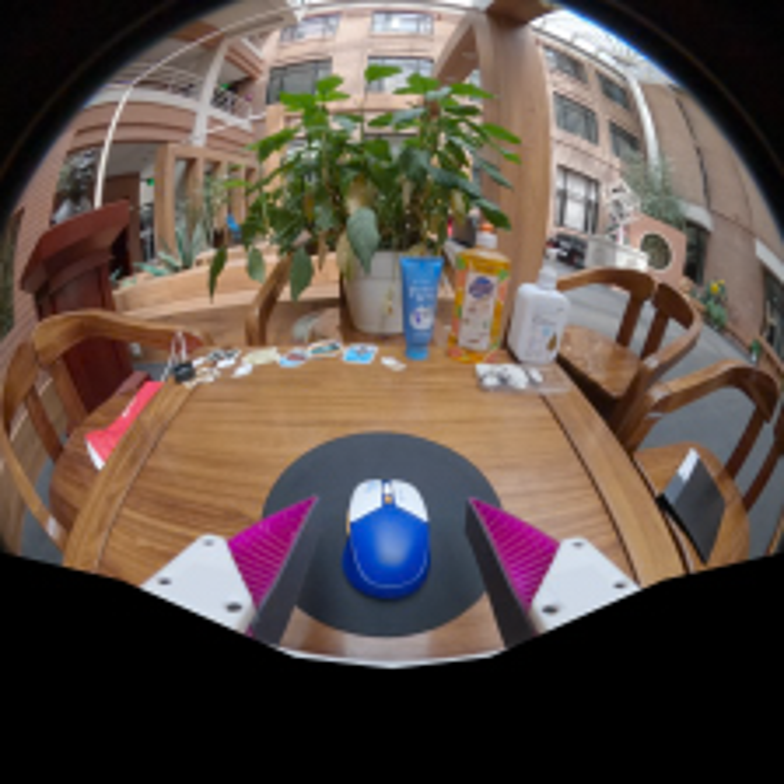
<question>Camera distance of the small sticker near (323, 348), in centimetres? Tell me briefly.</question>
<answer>Maybe 51.0 cm.</answer>
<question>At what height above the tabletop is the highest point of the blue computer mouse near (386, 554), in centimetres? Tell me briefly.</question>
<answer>It reaches 3.9 cm.</answer>
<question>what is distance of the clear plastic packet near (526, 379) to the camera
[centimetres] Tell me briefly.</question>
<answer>Roughly 42.7 cm from the viewpoint.</answer>
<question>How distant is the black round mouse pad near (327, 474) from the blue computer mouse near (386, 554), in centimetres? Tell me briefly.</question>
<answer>The distance is about 11.8 cm.</answer>
